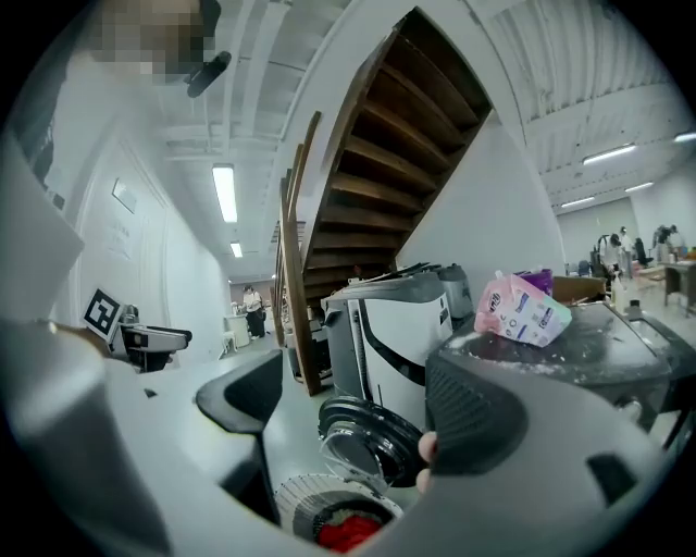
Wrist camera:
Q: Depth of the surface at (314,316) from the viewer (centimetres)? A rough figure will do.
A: It's 206 cm away.
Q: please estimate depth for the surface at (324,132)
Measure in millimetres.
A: Depth: 1019 mm.
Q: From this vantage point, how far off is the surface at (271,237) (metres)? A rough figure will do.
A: I'd say 3.39 m.
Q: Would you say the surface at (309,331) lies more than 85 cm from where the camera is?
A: Yep
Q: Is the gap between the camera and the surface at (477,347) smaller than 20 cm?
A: Nope
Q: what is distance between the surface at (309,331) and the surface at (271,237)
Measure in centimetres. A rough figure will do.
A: It's about 271 cm.
